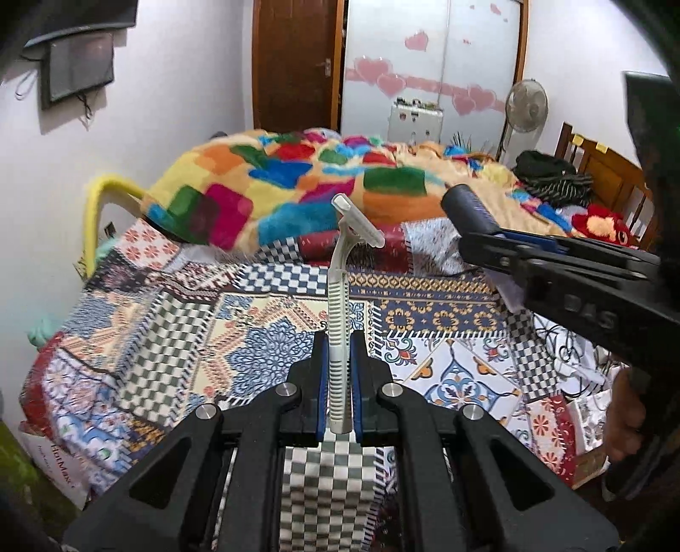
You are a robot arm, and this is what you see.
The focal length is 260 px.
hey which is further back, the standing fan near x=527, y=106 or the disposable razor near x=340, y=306 standing fan
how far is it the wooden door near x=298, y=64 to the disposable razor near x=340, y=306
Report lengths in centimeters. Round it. 277
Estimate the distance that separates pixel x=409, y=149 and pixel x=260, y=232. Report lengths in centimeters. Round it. 95
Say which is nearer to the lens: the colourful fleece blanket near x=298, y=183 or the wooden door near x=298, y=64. colourful fleece blanket
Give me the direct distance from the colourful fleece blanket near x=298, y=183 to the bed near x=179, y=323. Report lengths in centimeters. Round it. 44
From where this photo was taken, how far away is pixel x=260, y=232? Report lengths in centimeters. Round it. 53
